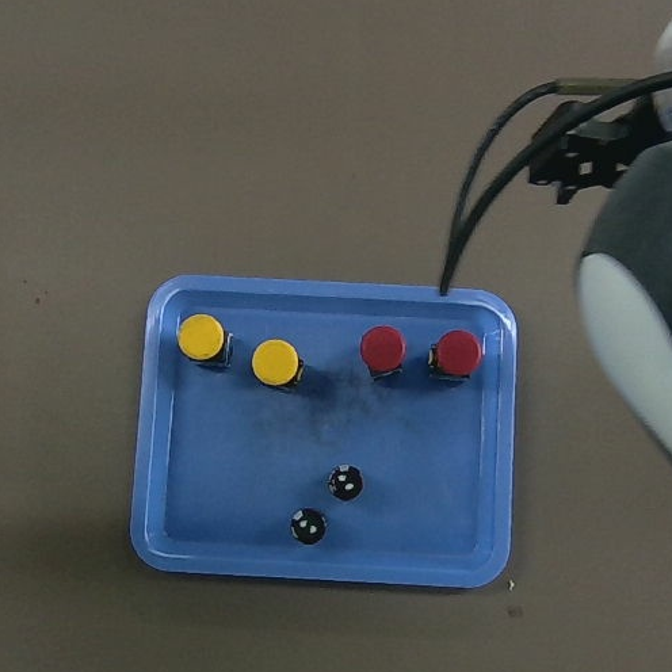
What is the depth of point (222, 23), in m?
0.890
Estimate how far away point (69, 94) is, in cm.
88.8
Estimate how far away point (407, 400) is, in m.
0.852
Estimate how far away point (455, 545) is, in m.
0.840
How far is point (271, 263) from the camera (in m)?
0.872
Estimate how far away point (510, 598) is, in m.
0.836
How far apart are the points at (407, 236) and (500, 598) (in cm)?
34.4
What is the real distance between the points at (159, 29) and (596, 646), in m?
0.707
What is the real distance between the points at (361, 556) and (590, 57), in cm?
51.9
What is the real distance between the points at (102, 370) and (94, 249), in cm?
11.7
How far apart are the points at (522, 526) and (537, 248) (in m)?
0.259
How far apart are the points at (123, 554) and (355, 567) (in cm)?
21.3
